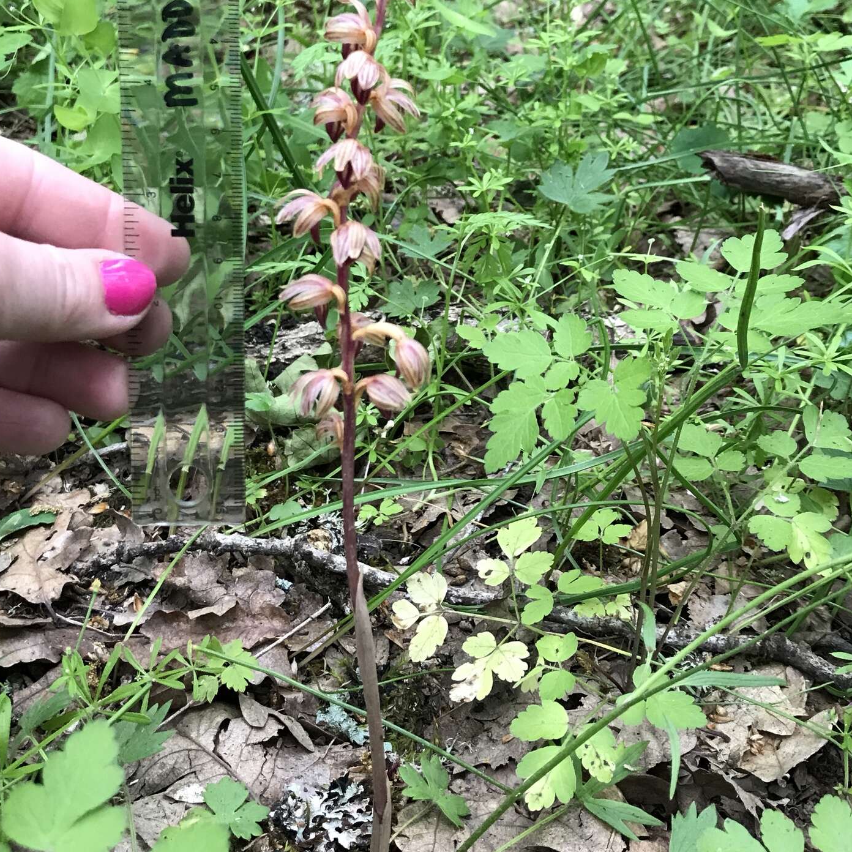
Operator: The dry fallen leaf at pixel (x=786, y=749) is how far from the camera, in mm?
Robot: 289
